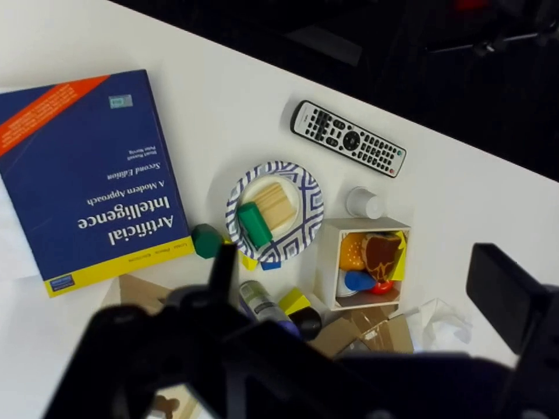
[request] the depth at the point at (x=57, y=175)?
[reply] 492 millimetres
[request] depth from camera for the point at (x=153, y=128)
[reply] 524 millimetres
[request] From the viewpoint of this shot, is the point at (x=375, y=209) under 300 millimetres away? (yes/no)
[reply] no
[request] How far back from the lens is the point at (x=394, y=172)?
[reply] 704 millimetres
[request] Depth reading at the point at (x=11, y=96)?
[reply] 449 millimetres
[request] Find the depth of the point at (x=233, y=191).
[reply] 592 millimetres
